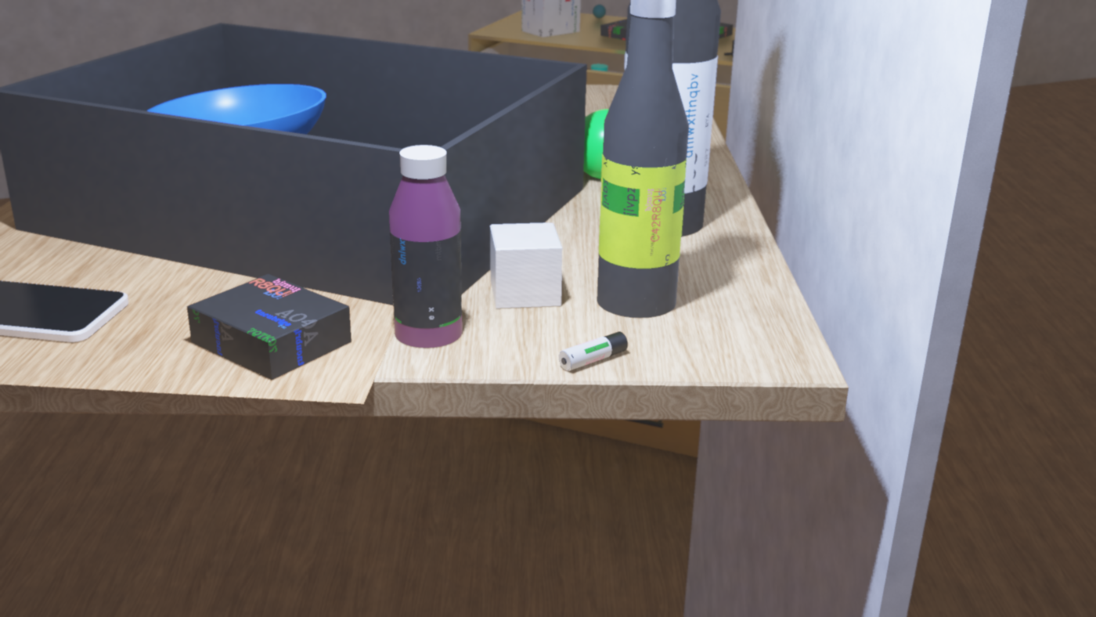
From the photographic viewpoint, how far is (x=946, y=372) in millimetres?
731

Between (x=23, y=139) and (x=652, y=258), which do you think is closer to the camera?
(x=652, y=258)

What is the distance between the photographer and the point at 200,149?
852mm

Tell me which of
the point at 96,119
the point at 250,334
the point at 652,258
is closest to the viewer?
the point at 250,334

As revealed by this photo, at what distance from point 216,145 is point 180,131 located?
32 mm

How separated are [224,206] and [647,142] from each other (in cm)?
32.9

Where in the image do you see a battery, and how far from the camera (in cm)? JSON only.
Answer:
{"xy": [593, 351], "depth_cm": 75.8}

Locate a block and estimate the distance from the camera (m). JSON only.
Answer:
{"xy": [525, 265], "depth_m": 0.827}

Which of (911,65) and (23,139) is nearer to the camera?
(911,65)

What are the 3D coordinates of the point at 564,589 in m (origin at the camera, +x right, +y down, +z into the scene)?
(0.029, 0.483, 1.954)

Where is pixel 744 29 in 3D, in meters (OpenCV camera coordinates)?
(0.236, -0.335, 1.364)

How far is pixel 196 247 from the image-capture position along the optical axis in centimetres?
89.2

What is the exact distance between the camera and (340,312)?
2.521 ft

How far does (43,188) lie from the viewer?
0.930 metres

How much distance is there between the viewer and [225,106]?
104.3cm

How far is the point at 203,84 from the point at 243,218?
344 mm

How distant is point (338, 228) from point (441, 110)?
301 mm

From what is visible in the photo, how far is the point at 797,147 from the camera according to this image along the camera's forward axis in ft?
3.563

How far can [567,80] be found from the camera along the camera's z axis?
0.990 meters
